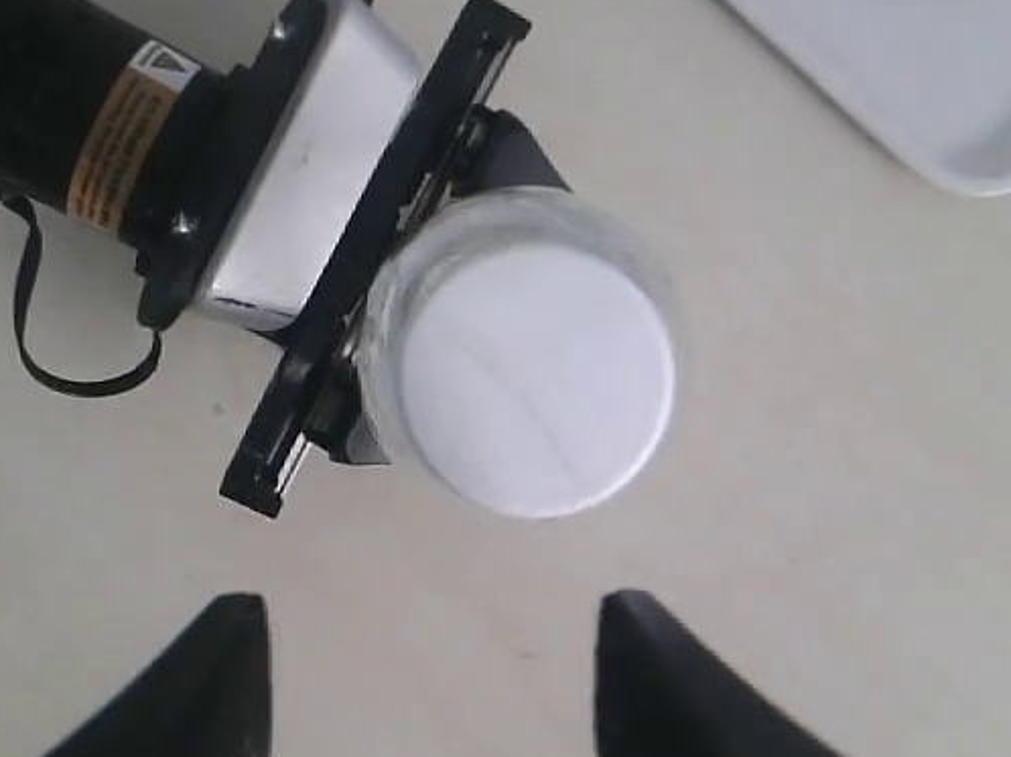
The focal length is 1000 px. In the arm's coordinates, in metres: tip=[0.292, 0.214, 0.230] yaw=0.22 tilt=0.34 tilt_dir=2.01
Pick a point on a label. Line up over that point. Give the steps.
Label: pixel (155, 78)
Going straight down, the gripper lands at: (469, 458)
Gap right in the picture: about -0.088 m
Gap up in the picture: about 0.114 m
Picture right, in the arm's axes = (cos(yaw), sin(yaw)) = (cos(0.22), sin(0.22)) = (0.976, 0.218)
Picture up, in the arm's axes = (-sin(yaw), cos(yaw)) = (-0.218, 0.976)
Move = gap right * picture right + gap up * picture up = -0.088 * (0.976, 0.218) + 0.114 * (-0.218, 0.976) = (-0.111, 0.092) m
Target = tip + move = (0.292, 0.214) + (-0.111, 0.092) = (0.181, 0.306) m
Distance to move = sqrt((-0.111)^2 + 0.092^2) = 0.144 m
Already lined up (within 0.02 m)? 0.144 >= 0.02, so no
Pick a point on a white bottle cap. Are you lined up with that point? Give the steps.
White bottle cap: pixel (534, 358)
Going straight down, the gripper lands at: (469, 458)
Gap right in the picture: about 0.012 m
Gap up in the picture: about 0.037 m
Picture right, in the arm's axes = (cos(yaw), sin(yaw)) = (cos(0.22), sin(0.22)) = (0.976, 0.218)
Picture up, in the arm's axes = (-sin(yaw), cos(yaw)) = (-0.218, 0.976)
Move = gap right * picture right + gap up * picture up = 0.012 * (0.976, 0.218) + 0.037 * (-0.218, 0.976) = (0.004, 0.039) m
Target = tip + move = (0.292, 0.214) + (0.004, 0.039) = (0.296, 0.253) m
Distance to move = sqrt(0.004^2 + 0.039^2) = 0.039 m
Lined up (within 0.02 m)? 0.039 >= 0.02, so no
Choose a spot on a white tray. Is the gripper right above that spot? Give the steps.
White tray: pixel (940, 41)
Going straight down, the gripper lands at: (469, 458)
Gap right in the picture: about 0.173 m
Gap up in the picture: about 0.160 m
Picture right, in the arm's axes = (cos(yaw), sin(yaw)) = (cos(0.22), sin(0.22)) = (0.976, 0.218)
Picture up, in the arm's axes = (-sin(yaw), cos(yaw)) = (-0.218, 0.976)
Move = gap right * picture right + gap up * picture up = 0.173 * (0.976, 0.218) + 0.160 * (-0.218, 0.976) = (0.134, 0.194) m
Target = tip + move = (0.292, 0.214) + (0.134, 0.194) = (0.426, 0.408) m
Distance to move = sqrt(0.134^2 + 0.194^2) = 0.236 m
Lined up (within 0.02 m)? 0.236 >= 0.02, so no
